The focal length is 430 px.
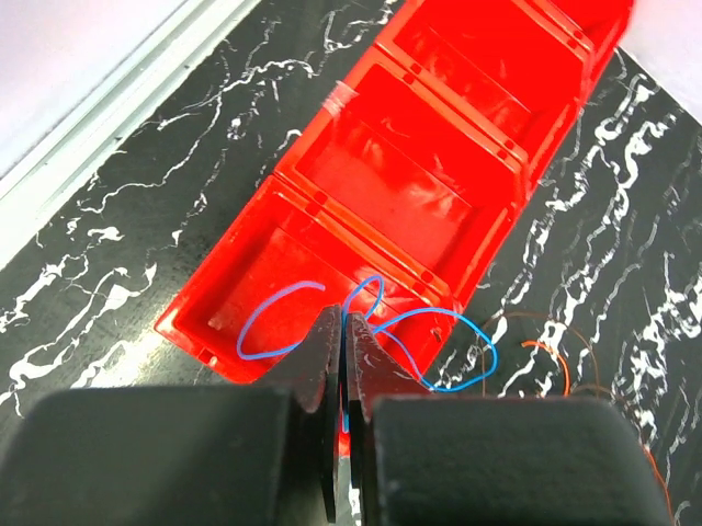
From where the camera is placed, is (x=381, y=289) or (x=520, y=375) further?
(x=520, y=375)

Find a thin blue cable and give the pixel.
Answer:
(444,311)

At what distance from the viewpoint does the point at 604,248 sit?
42.4 centimetres

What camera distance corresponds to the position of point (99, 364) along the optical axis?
307 millimetres

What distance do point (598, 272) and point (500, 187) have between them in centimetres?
16.2

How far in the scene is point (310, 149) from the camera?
0.287m

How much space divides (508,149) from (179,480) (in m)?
0.326

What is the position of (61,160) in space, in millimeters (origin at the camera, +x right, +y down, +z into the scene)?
(-218, -80, 317)

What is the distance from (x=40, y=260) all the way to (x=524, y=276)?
1.304 ft

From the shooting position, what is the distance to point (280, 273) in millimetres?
343

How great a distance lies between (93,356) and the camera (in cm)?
30.6

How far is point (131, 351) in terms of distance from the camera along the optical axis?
1.026ft

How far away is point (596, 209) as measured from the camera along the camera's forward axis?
0.427 meters

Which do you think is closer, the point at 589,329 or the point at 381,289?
the point at 381,289

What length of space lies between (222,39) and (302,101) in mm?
83

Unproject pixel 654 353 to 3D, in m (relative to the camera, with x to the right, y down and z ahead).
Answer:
(0.303, 0.087, 0.425)

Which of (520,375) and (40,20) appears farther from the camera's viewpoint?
(520,375)

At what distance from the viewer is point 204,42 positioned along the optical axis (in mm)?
358

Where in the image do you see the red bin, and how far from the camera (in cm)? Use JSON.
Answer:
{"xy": [472, 164], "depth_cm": 33.7}
